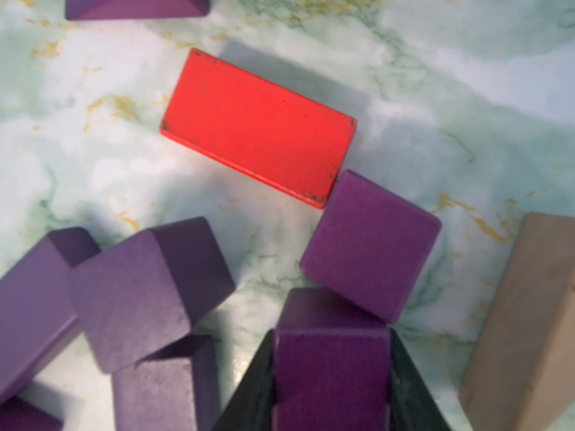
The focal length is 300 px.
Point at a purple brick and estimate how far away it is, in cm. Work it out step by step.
Position in the image: (367, 251)
Endpoints: (320, 221), (420, 272)
Apparent size = √((420 - 320)² + (272 - 221)²) = 112 px
Physical size ≈ 3.0 cm
Distance from the camera = focal length × physical size / apparent size = 300 × 3.0 / 112 = 8.0 cm
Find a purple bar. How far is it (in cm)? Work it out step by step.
Position in the image: (332, 342)
Endpoints: (273, 368), (390, 370)
Apparent size = √((390 - 273)² + (370 - 368)²) = 117 px
Physical size ≈ 2.8 cm
Distance from the camera = focal length × physical size / apparent size = 300 × 2.8 / 117 = 7.2 cm
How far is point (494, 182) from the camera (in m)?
0.11
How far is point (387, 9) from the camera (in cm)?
11.2
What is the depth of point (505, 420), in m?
0.08
